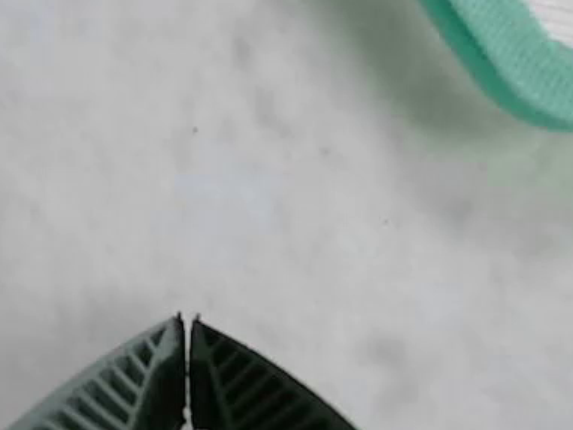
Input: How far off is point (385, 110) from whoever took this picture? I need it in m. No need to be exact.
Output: I'd estimate 0.18 metres.
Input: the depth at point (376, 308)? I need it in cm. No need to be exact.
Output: Maybe 18 centimetres.
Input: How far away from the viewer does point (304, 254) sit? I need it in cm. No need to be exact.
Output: That's 18 centimetres.
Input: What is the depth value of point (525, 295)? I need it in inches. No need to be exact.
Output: 7 inches.
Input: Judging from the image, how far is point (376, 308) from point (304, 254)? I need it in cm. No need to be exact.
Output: I'd say 2 centimetres.
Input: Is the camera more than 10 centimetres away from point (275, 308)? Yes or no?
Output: yes
